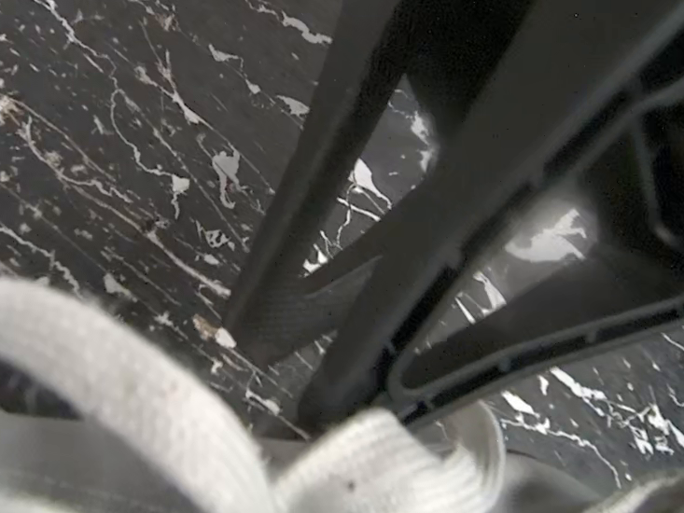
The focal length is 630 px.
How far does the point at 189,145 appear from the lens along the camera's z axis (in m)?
0.203

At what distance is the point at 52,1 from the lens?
0.659ft

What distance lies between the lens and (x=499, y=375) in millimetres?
118

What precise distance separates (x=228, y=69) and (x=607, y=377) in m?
0.172

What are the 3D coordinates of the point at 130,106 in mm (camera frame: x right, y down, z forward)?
(-71, -47, 198)

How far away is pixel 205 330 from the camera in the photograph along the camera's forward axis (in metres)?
0.179

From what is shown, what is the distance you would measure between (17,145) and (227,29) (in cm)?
9.3

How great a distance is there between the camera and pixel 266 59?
23.4 centimetres

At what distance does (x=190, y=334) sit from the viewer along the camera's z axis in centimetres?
17.7

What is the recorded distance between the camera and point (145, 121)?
0.198m

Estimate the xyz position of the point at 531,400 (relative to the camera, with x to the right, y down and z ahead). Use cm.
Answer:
(6.1, 4.4, 22.3)

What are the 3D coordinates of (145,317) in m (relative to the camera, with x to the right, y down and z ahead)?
(-0.056, 0.016, 0.172)

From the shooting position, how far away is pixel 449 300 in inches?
4.12

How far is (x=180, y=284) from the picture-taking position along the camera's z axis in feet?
0.595
